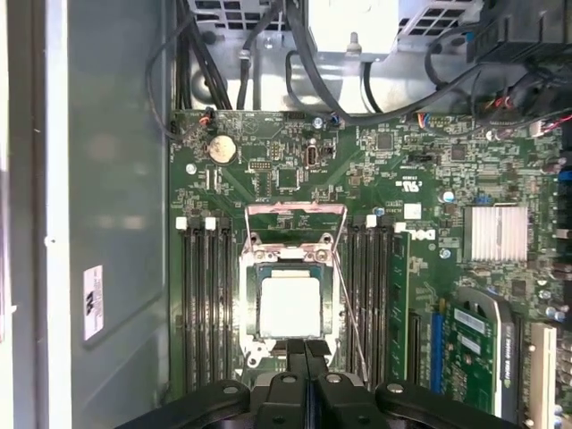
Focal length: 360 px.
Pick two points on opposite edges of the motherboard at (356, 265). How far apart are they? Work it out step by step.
Real span: about 31.5 cm
Opposite edges: (169, 252), (561, 280)
Apparent span = sqrt((561 - 169)^2 + (280 - 252)^2) = 393 px
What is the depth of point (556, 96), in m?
0.270
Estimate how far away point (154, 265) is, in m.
0.245
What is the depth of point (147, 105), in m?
0.225
